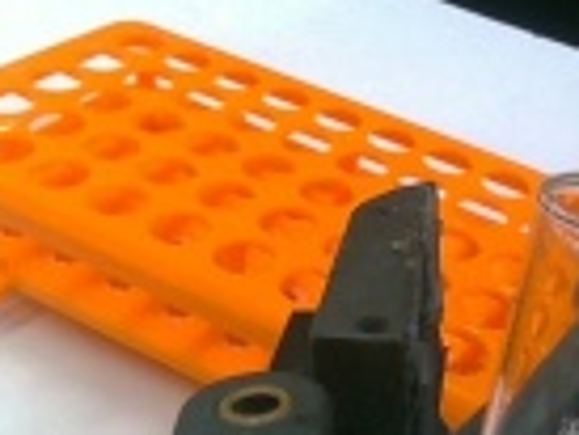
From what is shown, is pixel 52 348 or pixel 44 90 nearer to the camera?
pixel 52 348

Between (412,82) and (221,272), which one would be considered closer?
(221,272)

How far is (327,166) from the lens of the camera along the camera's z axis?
1.024 feet

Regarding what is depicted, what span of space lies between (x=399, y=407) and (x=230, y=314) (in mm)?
182

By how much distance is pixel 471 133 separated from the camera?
0.436 meters

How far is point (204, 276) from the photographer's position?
26.0cm

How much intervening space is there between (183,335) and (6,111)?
0.336ft

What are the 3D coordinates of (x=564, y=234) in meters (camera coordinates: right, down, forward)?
(0.026, 0.002, 0.085)

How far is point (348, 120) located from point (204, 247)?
3.87 inches

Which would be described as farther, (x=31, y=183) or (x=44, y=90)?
(x=44, y=90)

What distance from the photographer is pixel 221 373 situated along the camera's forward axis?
0.888ft

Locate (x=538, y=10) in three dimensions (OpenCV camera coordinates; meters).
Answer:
(0.325, -0.270, 1.166)

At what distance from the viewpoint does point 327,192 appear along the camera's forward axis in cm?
30.6

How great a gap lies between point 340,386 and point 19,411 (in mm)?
224

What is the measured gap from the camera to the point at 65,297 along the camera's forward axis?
0.294 metres

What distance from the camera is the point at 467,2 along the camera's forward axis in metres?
1.243

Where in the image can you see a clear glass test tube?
(576, 356)

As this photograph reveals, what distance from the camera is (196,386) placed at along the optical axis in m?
0.292
